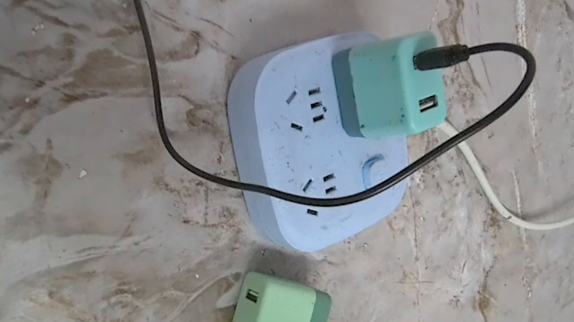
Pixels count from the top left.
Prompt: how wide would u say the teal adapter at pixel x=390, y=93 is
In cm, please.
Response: I'd estimate 4.8 centimeters.

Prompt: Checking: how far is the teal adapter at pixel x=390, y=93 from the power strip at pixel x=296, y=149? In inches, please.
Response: Roughly 2.0 inches.

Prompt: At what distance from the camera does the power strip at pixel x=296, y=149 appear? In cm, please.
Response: Around 25.7 centimeters.

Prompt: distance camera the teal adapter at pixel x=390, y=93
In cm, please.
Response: Roughly 23.5 centimeters.

